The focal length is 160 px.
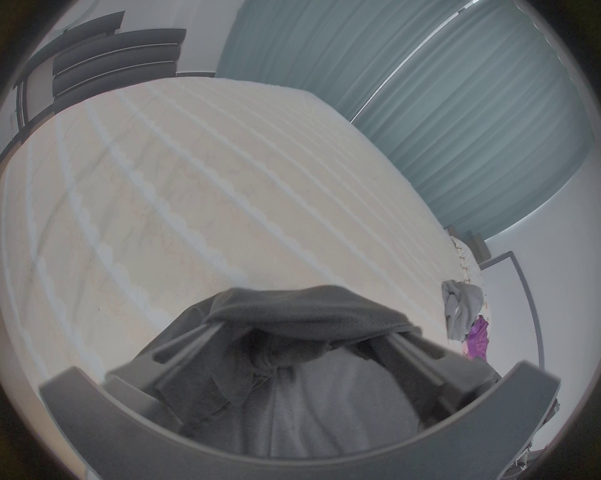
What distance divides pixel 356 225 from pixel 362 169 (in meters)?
0.289

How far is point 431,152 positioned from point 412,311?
1.342 meters

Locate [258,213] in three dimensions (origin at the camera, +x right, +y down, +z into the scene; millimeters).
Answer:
(-52, -33, 197)

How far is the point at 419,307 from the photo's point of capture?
0.295m

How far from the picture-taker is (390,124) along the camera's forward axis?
978mm

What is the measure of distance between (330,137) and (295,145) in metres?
0.237

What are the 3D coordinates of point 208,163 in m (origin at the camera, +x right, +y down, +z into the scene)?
(-0.126, -0.106, 0.192)

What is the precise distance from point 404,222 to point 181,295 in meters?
0.565

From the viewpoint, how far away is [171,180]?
15.4 cm

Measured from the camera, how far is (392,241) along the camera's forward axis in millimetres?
351

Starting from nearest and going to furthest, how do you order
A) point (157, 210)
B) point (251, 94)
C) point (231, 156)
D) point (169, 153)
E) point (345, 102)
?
point (157, 210), point (169, 153), point (231, 156), point (251, 94), point (345, 102)

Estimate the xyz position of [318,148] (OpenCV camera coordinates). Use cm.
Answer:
(4.9, -24.0, 38.6)

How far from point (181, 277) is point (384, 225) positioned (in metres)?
0.401

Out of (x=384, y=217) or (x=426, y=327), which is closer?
(x=426, y=327)

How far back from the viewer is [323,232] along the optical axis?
241 mm

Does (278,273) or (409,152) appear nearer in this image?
(278,273)

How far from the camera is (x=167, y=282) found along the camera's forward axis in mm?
115

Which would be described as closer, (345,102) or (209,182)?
(209,182)

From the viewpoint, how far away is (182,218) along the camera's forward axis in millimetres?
146

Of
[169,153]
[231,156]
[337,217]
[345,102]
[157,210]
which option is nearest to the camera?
[157,210]

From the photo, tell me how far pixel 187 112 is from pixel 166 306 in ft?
1.100

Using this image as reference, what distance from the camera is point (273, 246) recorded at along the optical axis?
0.187 metres

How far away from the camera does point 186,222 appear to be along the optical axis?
0.146m
